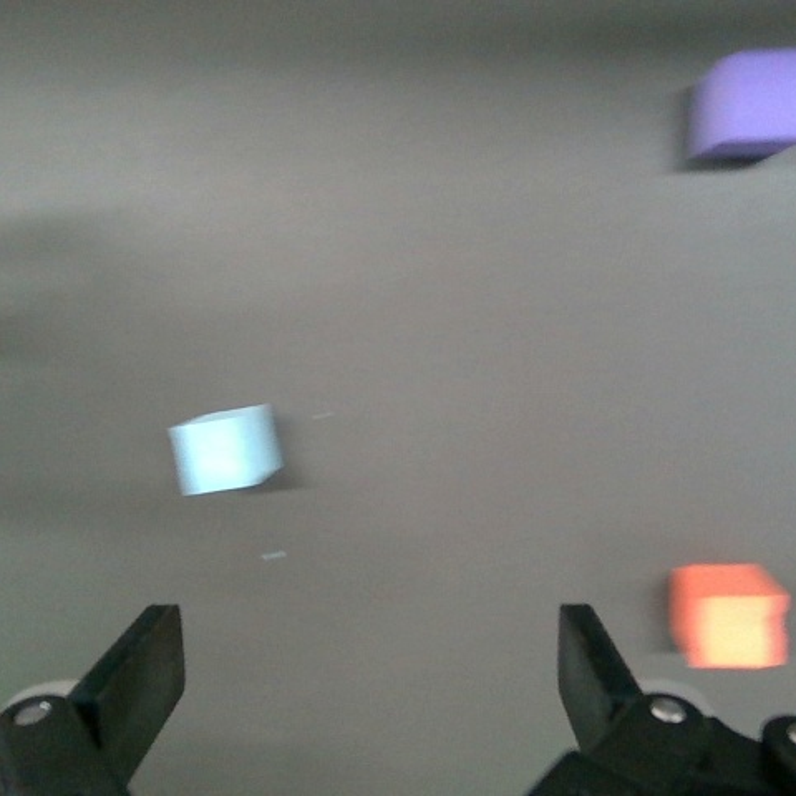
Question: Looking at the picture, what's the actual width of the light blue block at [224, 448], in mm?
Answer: 68

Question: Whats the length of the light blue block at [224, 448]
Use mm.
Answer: 104

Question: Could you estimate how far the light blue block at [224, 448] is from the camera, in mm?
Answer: 571

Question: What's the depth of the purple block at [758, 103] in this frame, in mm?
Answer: 458

